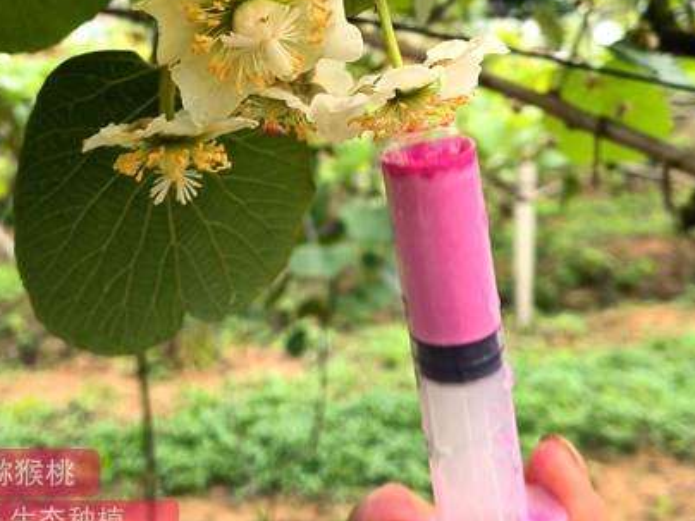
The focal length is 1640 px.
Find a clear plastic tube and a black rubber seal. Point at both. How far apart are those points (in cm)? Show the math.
Clear plastic tube: pixel (461, 367), depth ~ 37.6 cm
Black rubber seal: pixel (460, 360), depth ~ 37.5 cm
Gap across the image ~ 0.2 cm
Depth gap = 37.6 - 37.5 = 0.1 cm
Distance = sqrt(gap across the image**2 + depth gap**2) = sqrt(0.2**2 + 0.1**2) = 0.2 cm
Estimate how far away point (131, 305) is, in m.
0.438
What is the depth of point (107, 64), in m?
0.407
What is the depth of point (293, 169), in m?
0.427
